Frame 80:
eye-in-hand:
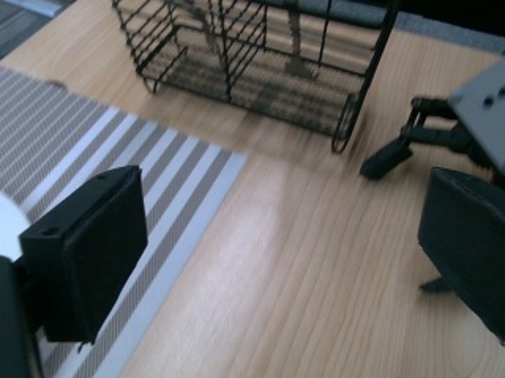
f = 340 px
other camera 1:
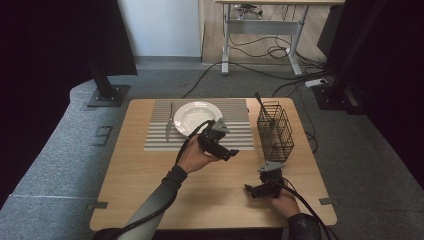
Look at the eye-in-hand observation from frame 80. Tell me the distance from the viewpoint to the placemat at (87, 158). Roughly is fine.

The depth is 31 cm.

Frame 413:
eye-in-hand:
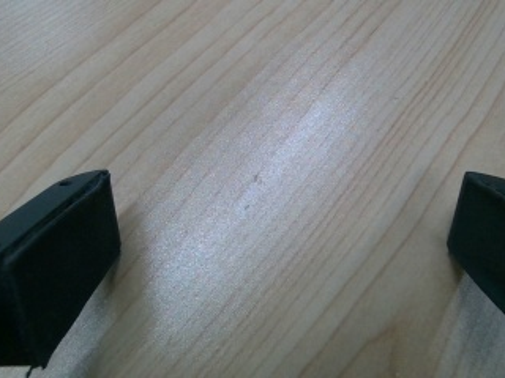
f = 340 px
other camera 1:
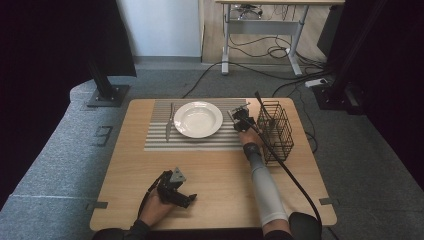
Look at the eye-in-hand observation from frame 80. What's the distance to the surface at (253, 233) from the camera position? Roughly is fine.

26 cm.

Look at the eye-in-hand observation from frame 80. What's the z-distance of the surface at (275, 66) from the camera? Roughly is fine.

Somewhere near 36 cm.

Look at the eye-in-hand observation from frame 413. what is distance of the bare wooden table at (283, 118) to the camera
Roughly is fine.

I'd estimate 11 cm.

